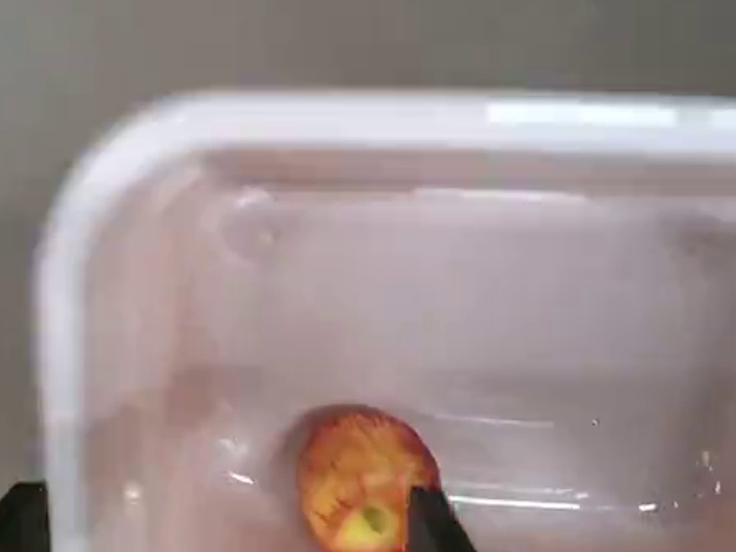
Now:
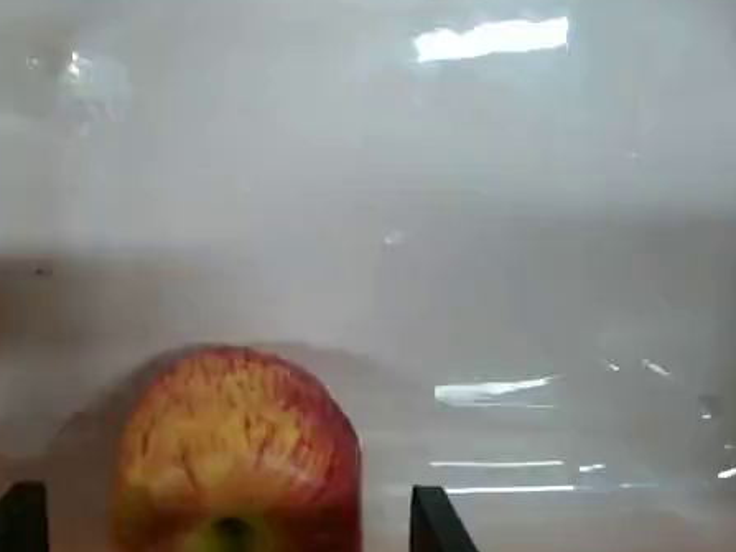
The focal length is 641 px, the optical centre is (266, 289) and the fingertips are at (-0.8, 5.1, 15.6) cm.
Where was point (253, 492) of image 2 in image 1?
[387, 494]
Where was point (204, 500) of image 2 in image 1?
[366, 497]
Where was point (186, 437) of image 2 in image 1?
[358, 464]
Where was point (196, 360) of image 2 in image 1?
[352, 419]
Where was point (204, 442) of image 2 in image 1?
[367, 467]
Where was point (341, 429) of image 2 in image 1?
[428, 459]
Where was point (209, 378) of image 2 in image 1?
[363, 430]
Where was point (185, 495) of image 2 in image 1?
[357, 494]
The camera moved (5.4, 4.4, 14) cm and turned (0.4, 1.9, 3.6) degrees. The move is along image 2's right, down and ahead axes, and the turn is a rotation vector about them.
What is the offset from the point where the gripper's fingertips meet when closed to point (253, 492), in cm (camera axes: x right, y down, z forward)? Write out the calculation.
In image 1: (387, 494)
Lens distortion: small
With the camera's turn undone = (387, 494) rotated by (-0.4, -1.9, -3.6) degrees = (378, 490)
Shift in x = 378 − 253 = 125 px
Pixels from centre = 378 − 266 = 112 px
Depth = (focal length × move right − pixels from centre × move ahead) ÷ shift = (641 × 5.4 − 112 × 14) ÷ 125 = (3461.4 − 1568) ÷ 125 = 1893.4 ÷ 125 = 15.1 cm
Right of the camera = (x − centre x) × depth ÷ focal length = (253 − 266) × 15.1 ÷ 641 = -0.3 cm
Down from the camera = (y − centre y) × depth ÷ focal length = (492 − 289) × 15.1 ÷ 641 = 4.8 cm
From the fingertips = (right, down, depth) − fingertips = (-0.3, 4.8, 15.1) − (-0.8, 5.1, 15.6) = (0.5, -0.3, -0.5) cm
Between the fingers? yes
